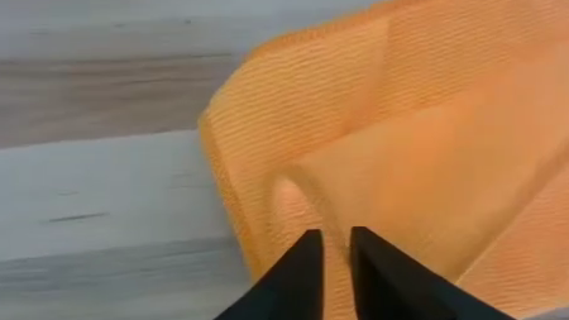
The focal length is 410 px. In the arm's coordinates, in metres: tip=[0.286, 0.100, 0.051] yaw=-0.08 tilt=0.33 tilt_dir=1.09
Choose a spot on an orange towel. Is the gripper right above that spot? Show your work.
Orange towel: at (464, 120)
Going straight down, the gripper lands at: (312, 225)
Offset right in the image ≈ 0.060 m
Offset up in the image ≈ 0.037 m
Image right, in the arm's axes = (cos(yaw), sin(yaw)) = (cos(-0.08), sin(-0.08)) = (0.997, -0.080)
Image up, in the arm's axes = (-sin(yaw), cos(yaw)) = (0.080, 0.997)
Move = offset right * image right + offset up * image up = 0.060 * (0.997, -0.080) + 0.037 * (0.080, 0.997) = (0.063, 0.032) m
New position = tip + move = (0.286, 0.100) + (0.063, 0.032) = (0.349, 0.132) m
Length of the move = sqrt(0.063^2 + 0.032^2) = 0.071 m
Lined up (within 0.02 m)? 0.071 >= 0.02, so no
